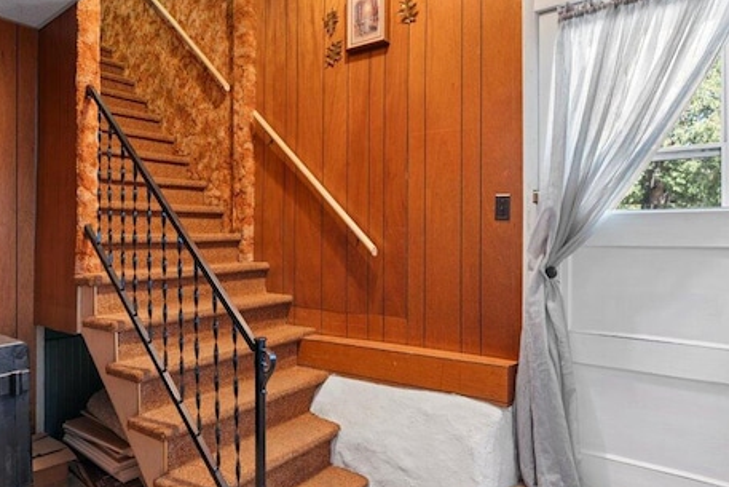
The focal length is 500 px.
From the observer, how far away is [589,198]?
6.59 ft

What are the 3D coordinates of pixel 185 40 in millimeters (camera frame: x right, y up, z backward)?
(-1223, 1398, -3493)

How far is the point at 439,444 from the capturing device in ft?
7.37

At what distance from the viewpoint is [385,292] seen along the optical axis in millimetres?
2689

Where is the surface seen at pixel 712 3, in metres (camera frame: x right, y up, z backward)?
(1.31, 0.90, -1.77)

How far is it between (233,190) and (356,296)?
1.16 m

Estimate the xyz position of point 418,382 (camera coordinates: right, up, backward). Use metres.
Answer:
(0.26, -0.66, -2.39)

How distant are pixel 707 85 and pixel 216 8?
9.93ft

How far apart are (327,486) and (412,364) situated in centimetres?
68

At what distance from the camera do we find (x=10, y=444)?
213 centimetres

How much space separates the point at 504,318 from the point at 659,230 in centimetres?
75

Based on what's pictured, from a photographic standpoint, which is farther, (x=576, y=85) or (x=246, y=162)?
(x=246, y=162)

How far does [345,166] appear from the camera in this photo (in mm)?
2846

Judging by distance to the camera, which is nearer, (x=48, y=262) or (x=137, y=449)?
(x=137, y=449)

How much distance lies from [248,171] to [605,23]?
7.25 feet

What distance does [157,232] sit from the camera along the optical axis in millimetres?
3064

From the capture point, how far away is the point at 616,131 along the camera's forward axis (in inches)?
77.2

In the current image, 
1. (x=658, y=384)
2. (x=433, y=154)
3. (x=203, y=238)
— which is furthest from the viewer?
(x=203, y=238)

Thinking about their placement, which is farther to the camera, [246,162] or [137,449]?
[246,162]

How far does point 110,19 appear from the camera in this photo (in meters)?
4.32

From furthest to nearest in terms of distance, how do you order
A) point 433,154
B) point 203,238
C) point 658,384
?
1. point 203,238
2. point 433,154
3. point 658,384

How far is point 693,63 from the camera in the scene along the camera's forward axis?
1.81 meters

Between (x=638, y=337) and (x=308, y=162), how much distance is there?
6.52 ft
